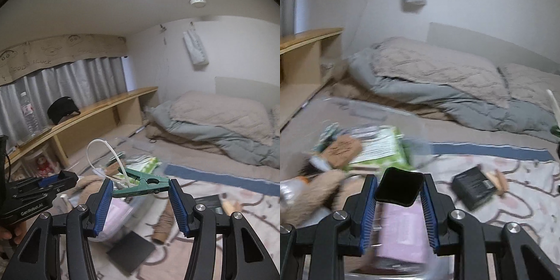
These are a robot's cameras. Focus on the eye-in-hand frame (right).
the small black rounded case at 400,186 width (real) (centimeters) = 2.4
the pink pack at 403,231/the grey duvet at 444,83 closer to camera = pink pack
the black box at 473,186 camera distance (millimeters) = 445
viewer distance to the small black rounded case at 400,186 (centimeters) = 10.4
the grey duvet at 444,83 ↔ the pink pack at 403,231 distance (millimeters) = 696
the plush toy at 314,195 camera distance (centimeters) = 20.8
